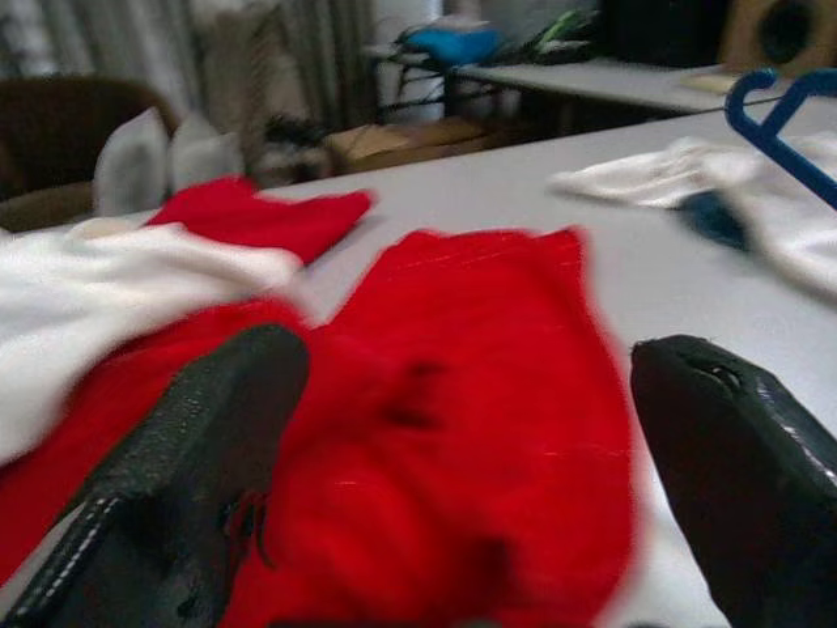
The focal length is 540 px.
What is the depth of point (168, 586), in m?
0.06
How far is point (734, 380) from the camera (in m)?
0.07
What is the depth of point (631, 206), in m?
0.48
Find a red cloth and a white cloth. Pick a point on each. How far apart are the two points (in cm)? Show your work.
Red cloth: at (222, 209), depth ≈ 42.2 cm
White cloth: at (88, 288), depth ≈ 16.0 cm
Offset across the image ≈ 9.4 cm
Depth offset = 42.2 - 16.0 = 26.2 cm
Distance = √(offset across the image² + depth offset²) = √(9.4² + 26.2²) = 27.8 cm
